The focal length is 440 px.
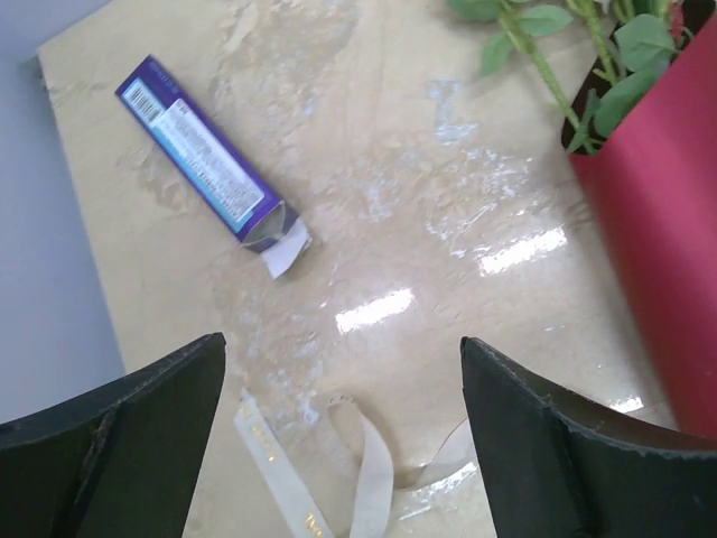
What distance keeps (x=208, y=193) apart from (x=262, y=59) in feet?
0.460

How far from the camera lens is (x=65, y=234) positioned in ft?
1.403

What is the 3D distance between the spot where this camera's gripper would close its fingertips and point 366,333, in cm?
19.9

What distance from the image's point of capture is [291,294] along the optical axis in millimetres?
362

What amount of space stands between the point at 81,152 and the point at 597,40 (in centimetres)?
46.5

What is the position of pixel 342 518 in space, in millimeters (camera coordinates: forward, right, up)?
(336, -18, -190)

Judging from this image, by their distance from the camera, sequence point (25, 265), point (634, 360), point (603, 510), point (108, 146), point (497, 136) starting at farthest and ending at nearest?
point (108, 146)
point (25, 265)
point (497, 136)
point (634, 360)
point (603, 510)

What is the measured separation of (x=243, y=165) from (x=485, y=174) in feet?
0.613

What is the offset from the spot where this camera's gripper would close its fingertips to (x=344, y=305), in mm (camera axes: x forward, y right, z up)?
(203, -9, -2)

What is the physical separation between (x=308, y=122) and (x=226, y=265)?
14.1 centimetres

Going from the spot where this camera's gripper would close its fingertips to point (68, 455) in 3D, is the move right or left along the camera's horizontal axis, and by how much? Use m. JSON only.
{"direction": "left", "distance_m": 0.039}

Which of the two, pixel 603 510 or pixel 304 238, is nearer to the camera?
pixel 603 510

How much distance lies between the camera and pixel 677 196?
8.77 inches

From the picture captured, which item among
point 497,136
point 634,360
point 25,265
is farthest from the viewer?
point 25,265

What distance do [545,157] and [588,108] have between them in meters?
0.043

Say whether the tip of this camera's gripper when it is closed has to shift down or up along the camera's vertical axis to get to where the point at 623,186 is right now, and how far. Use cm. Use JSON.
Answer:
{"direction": "up", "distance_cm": 7.4}

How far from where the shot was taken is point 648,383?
296 millimetres

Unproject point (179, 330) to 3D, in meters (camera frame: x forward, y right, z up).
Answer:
(0.384, -0.164, -0.051)

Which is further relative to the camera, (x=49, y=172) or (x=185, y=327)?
(x=49, y=172)

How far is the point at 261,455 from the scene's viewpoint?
1.166 ft

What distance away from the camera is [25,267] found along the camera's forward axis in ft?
1.227

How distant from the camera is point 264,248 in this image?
36.0 centimetres

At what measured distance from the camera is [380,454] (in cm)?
31.7

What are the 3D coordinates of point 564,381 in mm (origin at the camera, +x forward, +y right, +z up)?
(309, 141, -78)

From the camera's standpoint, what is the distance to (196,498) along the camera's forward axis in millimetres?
365

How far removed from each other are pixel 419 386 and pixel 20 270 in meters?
0.349
